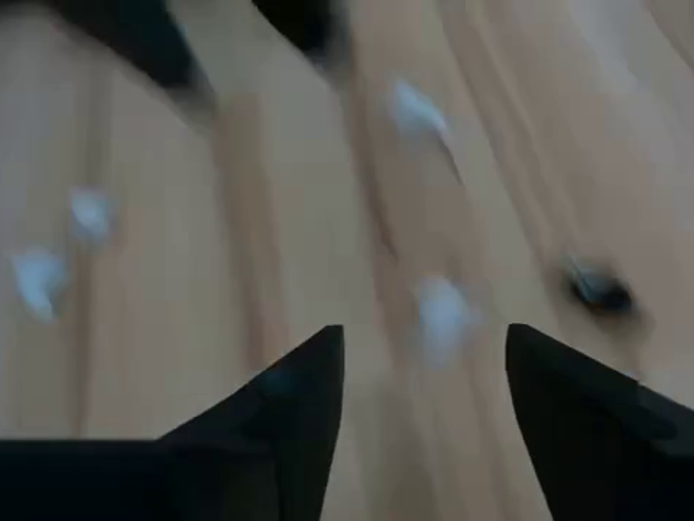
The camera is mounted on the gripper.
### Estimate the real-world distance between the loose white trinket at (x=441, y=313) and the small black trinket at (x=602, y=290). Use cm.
7.0 centimetres.

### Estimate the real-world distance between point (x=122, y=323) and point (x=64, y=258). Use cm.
5.2 centimetres.

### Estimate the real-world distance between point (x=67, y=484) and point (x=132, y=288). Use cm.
20.9 centimetres.

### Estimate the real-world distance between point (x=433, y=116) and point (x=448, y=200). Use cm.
5.2 centimetres.

